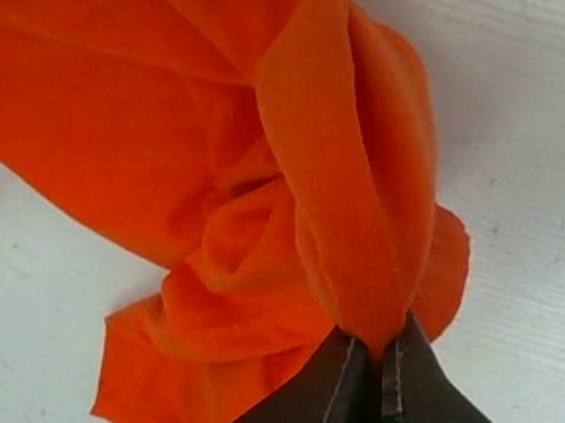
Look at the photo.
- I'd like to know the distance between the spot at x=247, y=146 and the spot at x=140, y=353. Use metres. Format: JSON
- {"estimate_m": 0.141}
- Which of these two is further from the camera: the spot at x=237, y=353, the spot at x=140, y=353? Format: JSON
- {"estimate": "spot at x=140, y=353"}
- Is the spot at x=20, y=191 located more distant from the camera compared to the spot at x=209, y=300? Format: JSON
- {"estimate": true}
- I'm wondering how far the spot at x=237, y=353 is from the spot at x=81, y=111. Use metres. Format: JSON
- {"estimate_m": 0.123}
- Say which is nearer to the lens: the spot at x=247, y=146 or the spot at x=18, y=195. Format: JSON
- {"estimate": "spot at x=247, y=146"}
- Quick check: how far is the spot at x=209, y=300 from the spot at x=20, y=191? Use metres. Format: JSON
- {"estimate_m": 0.134}
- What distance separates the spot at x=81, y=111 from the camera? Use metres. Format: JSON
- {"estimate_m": 0.350}
